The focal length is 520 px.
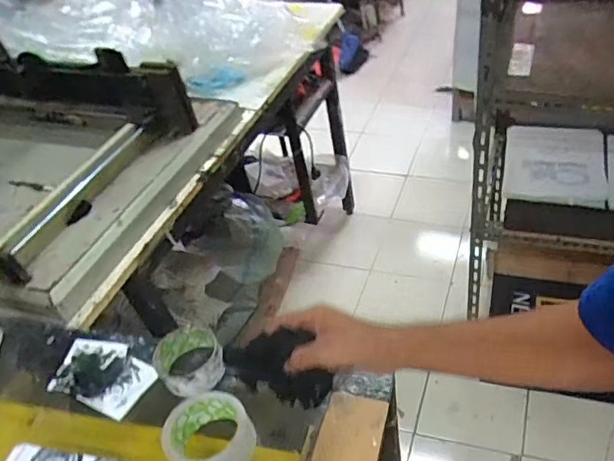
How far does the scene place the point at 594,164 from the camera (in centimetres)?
134.7

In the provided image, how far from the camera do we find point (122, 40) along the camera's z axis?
4.223 ft

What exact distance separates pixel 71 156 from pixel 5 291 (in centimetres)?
39.2

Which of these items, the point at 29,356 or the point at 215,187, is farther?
the point at 215,187

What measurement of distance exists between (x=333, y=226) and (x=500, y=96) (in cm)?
132.6

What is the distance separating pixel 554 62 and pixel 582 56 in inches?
3.31

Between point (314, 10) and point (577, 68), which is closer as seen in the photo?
point (577, 68)

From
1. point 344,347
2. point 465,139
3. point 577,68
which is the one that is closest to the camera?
point 344,347

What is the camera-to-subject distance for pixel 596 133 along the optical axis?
146.2cm

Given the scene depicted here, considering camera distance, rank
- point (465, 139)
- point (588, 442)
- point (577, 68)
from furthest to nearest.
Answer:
point (465, 139), point (588, 442), point (577, 68)

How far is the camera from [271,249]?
5.736 ft

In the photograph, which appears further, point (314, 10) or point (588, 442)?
point (314, 10)

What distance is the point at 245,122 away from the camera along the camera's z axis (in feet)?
4.283

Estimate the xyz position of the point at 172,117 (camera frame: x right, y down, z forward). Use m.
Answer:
(-0.274, -0.233, 1.196)

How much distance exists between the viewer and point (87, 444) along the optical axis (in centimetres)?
70.2

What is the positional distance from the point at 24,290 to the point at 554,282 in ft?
4.801

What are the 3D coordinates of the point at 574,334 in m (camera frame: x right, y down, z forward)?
(0.239, 0.092, 0.429)

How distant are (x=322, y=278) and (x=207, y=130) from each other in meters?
0.797

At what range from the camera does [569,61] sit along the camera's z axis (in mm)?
1074

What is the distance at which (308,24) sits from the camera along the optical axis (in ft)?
5.043

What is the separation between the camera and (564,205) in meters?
1.285

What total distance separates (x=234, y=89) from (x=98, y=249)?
0.609 m

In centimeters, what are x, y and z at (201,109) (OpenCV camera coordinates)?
(-22.4, -26.3, 124.6)
